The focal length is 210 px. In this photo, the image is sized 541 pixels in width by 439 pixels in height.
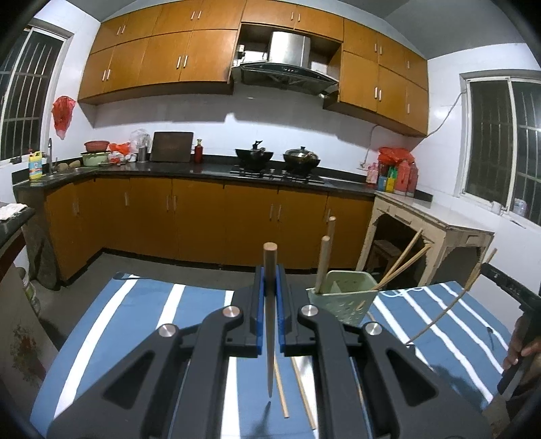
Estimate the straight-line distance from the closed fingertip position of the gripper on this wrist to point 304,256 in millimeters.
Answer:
1600

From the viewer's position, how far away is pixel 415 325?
0.40 m

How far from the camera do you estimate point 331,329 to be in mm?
66

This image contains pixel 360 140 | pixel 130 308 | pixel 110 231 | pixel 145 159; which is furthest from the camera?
pixel 360 140

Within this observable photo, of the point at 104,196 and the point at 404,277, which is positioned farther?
the point at 404,277

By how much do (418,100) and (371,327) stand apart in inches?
96.97

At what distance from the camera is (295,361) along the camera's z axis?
311 millimetres

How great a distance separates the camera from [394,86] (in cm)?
143.6

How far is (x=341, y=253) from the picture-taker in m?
1.71

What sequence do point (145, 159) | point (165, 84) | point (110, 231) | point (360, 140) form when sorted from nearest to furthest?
1. point (165, 84)
2. point (110, 231)
3. point (145, 159)
4. point (360, 140)

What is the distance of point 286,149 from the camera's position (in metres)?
1.93

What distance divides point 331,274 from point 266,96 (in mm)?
1892

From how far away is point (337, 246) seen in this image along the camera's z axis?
1681mm

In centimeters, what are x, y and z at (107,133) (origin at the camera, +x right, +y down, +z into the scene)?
(-179.9, -96.0, 161.5)

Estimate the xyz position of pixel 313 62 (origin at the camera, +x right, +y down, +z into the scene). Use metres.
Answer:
(0.446, -1.620, 1.652)

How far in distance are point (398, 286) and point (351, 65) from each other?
1.99 metres

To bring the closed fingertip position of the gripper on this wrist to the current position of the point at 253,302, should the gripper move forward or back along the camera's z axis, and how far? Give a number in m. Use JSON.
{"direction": "back", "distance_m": 0.045}

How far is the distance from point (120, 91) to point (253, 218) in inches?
67.83

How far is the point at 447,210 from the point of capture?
1.28 meters

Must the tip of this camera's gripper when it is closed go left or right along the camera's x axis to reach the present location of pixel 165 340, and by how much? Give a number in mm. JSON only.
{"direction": "left", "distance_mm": 36}

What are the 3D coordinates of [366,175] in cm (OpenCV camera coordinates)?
(106.2, -49.5, 207.9)

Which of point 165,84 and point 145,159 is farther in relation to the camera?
point 145,159

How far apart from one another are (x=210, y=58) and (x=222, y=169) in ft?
3.19

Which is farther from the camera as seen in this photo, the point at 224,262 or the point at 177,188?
the point at 224,262

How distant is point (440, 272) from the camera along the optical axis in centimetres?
136.8

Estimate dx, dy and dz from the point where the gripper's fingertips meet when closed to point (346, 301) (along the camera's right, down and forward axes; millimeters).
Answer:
(129, 102, 184)

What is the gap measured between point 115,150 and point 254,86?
1.53 metres
